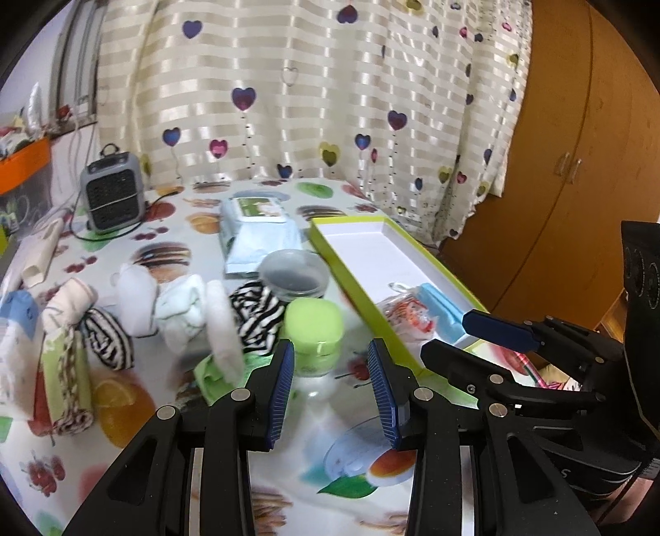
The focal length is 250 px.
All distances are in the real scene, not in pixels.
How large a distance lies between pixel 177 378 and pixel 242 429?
17.4 cm

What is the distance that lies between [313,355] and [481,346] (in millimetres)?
236

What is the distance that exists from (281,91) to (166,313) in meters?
0.555

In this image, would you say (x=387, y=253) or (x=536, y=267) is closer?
(x=387, y=253)

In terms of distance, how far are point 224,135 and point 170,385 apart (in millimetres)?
566

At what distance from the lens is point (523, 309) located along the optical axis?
2.572 feet

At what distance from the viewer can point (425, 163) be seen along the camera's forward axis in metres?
0.777

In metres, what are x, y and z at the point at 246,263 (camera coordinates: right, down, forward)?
(-0.095, -0.019, 0.280)

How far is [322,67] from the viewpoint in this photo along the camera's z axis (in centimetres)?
47.1

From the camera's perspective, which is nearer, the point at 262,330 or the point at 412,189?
the point at 262,330

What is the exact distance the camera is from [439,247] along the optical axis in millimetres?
1123

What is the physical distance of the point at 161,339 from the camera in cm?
21.4

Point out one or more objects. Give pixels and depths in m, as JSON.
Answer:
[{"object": "lime-green lidded jar", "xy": [315, 330], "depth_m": 0.194}, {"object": "fruit-printed plastic cloth", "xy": [136, 255], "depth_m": 0.296}]

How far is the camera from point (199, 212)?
0.417m

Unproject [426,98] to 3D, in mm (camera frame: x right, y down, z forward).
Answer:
(307, -576, 610)

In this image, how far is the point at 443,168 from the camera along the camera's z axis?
2.694 ft

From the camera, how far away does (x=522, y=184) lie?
708 mm

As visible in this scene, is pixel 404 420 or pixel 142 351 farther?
pixel 142 351
